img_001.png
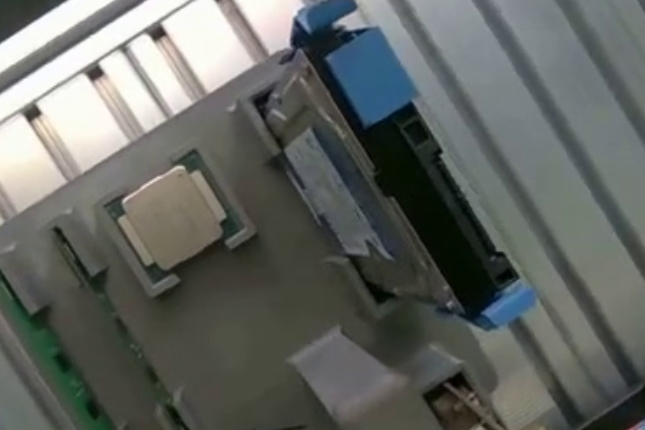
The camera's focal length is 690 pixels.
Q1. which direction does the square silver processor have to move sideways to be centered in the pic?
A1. right

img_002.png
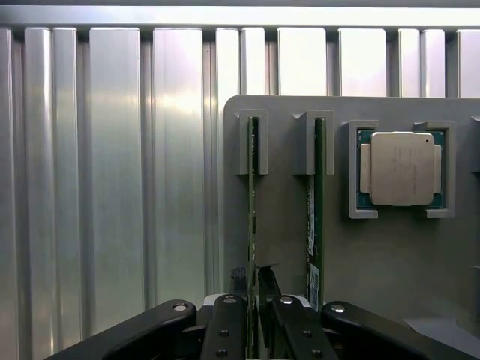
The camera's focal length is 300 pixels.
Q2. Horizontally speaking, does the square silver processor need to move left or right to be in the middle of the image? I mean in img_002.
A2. left

